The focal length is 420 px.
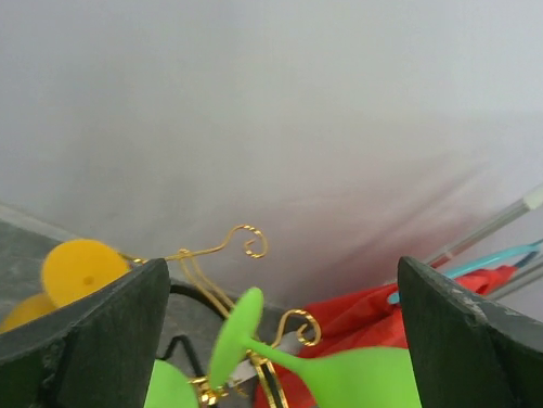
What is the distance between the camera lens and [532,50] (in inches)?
19.46

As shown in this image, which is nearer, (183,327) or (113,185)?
(113,185)

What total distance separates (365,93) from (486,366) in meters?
0.476

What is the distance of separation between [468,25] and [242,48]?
25.5cm

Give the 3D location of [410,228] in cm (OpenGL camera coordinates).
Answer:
(23.9, -4.2, -71.8)

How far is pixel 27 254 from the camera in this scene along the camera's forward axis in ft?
2.000

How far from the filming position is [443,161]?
0.611 meters

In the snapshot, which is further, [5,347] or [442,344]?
[442,344]

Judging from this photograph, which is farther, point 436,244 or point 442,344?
point 436,244

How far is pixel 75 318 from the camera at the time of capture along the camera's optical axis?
93 millimetres

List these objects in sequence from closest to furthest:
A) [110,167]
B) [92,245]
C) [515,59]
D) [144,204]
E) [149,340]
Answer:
[149,340], [92,245], [515,59], [110,167], [144,204]

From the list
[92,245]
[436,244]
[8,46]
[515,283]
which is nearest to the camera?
[92,245]

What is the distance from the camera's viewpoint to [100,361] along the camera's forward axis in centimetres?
9.5

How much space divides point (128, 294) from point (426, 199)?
625 mm

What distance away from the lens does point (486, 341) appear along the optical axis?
0.263 ft

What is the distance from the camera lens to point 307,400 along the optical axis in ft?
2.114

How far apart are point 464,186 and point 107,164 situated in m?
0.530

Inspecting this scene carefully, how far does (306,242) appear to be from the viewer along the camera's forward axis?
718mm

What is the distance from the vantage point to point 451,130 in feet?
1.874

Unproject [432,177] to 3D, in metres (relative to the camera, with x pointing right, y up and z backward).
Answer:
(0.245, 0.040, -0.634)

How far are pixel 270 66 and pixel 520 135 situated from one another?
378mm

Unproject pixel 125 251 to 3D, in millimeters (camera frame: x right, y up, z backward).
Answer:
(-239, -77, -699)

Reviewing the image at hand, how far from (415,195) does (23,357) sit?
65.0 cm
